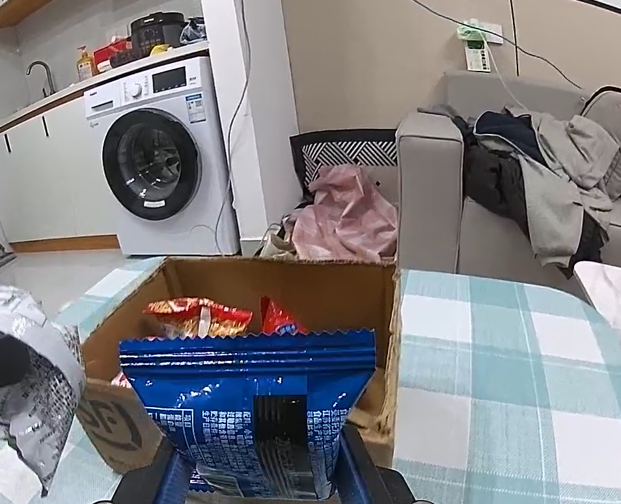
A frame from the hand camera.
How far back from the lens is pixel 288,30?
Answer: approx. 168 cm
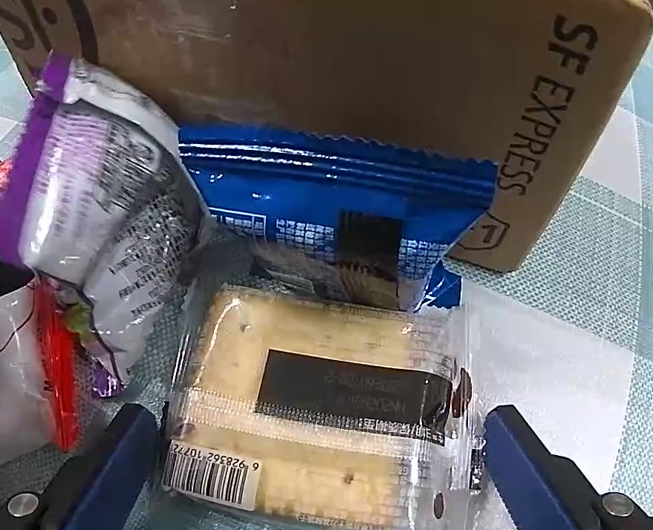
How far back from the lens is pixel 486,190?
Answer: approx. 8 cm
